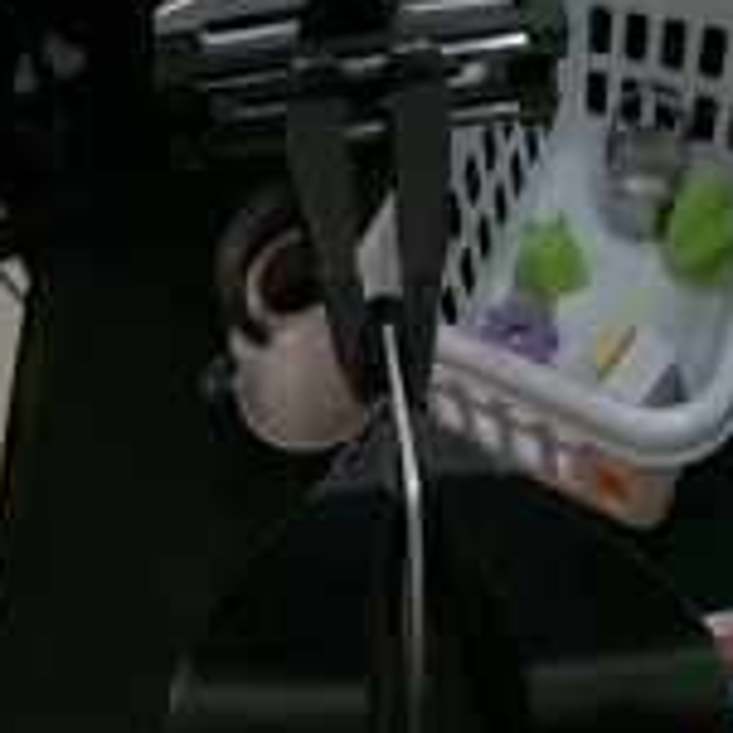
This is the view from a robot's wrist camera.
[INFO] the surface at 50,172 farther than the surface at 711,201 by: 276 mm.
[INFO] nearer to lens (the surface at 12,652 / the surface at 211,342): The surface at 12,652.
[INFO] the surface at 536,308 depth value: 533 mm.
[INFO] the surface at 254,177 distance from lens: 704 mm.
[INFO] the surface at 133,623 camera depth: 489 mm.
